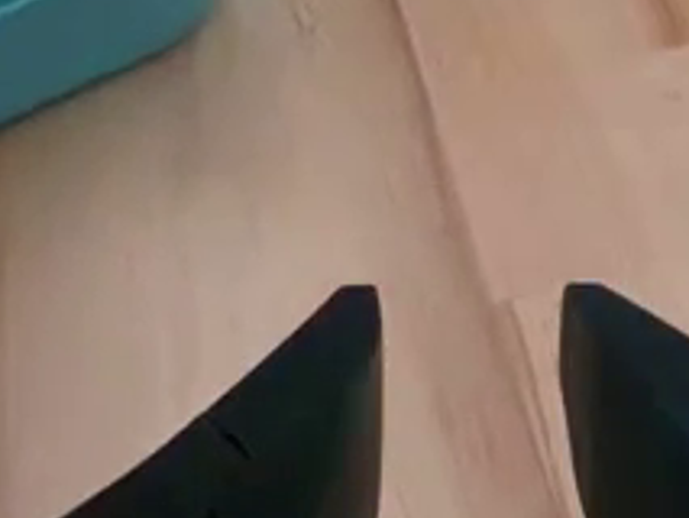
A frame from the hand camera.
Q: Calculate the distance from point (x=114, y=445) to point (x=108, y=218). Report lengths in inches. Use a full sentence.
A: Going straight from point (x=114, y=445) to point (x=108, y=218) covers 2.6 in.
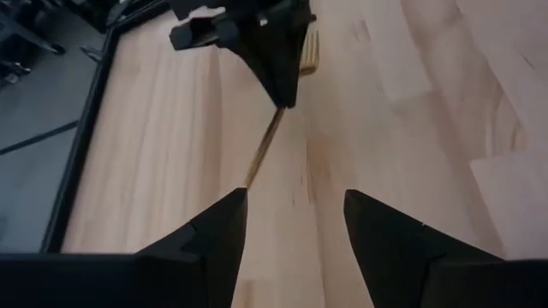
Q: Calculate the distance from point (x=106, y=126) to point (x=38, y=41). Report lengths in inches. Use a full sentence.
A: Going straight from point (x=106, y=126) to point (x=38, y=41) covers 134.6 in.
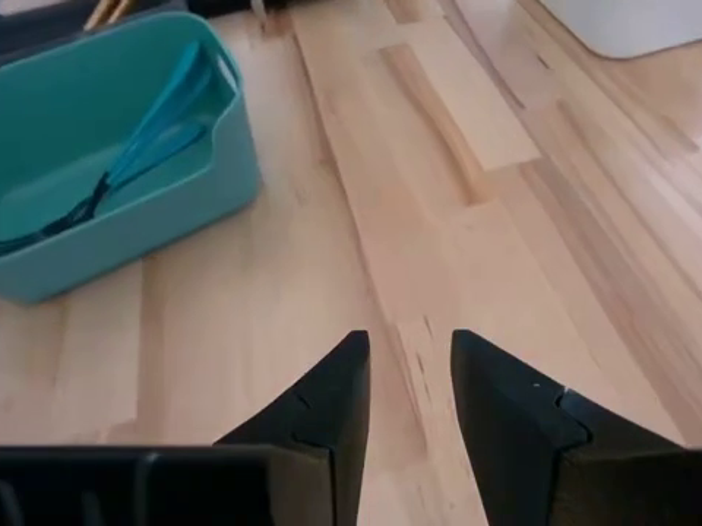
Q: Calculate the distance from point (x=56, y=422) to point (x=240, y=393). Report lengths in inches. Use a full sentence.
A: Going straight from point (x=56, y=422) to point (x=240, y=393) covers 3.9 in.
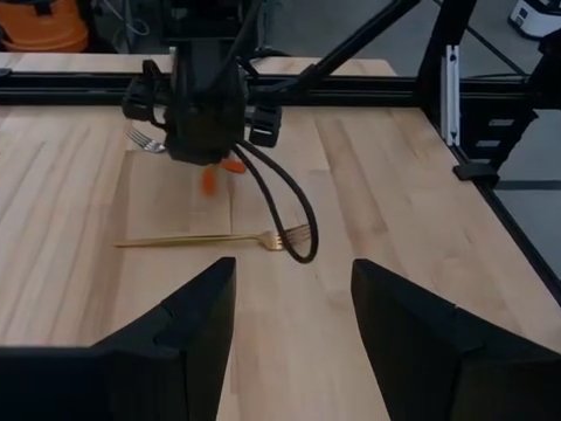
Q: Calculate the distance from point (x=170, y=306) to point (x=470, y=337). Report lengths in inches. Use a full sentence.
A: Going straight from point (x=170, y=306) to point (x=470, y=337) covers 2.1 in.
